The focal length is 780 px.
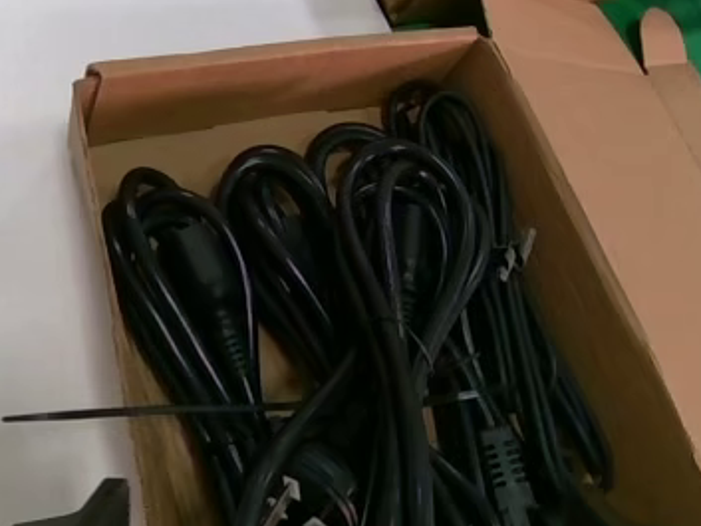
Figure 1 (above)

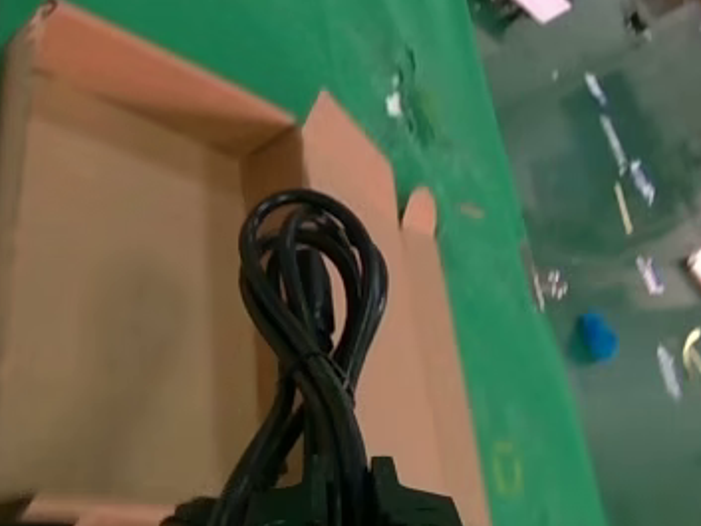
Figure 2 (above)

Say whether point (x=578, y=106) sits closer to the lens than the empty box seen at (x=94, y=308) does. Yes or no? no
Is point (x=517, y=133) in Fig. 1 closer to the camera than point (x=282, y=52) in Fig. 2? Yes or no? yes
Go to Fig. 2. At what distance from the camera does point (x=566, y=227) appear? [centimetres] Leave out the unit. 296.8
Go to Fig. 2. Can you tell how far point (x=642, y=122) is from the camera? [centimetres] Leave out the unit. 446.3
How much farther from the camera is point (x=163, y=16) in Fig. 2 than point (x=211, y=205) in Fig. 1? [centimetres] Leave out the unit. 21.6
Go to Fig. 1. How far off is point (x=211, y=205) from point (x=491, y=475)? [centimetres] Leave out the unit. 14.4
